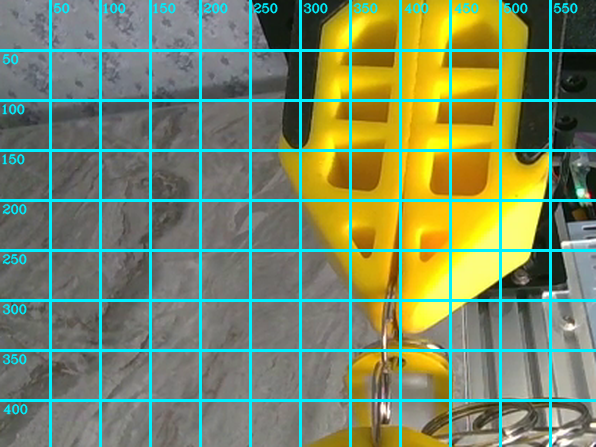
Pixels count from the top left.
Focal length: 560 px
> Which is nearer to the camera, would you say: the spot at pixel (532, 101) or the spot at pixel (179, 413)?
the spot at pixel (532, 101)
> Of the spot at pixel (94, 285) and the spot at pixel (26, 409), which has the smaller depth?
the spot at pixel (26, 409)
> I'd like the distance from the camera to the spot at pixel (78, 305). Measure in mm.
approximately 544 mm
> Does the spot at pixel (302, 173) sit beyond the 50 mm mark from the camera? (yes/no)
yes
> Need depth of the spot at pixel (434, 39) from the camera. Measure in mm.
approximately 101 mm
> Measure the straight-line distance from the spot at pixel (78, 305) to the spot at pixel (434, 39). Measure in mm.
approximately 511 mm
